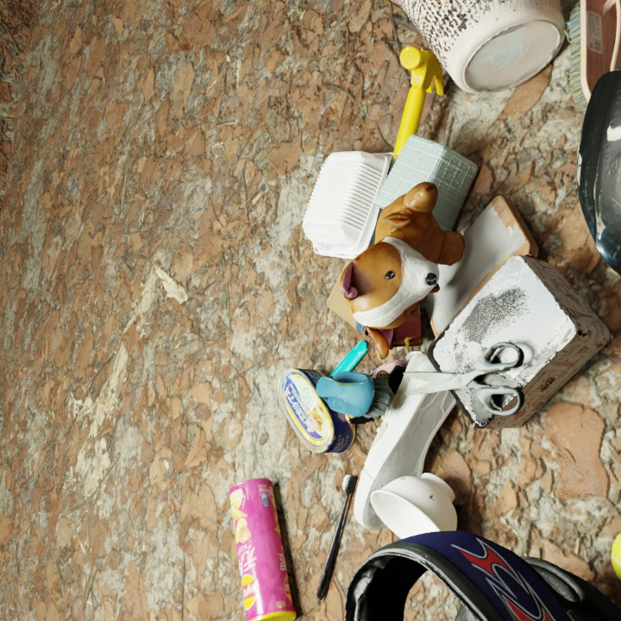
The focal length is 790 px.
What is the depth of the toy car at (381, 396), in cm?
108.7
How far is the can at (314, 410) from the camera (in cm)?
116.4
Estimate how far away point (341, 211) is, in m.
1.184
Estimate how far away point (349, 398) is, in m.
0.983
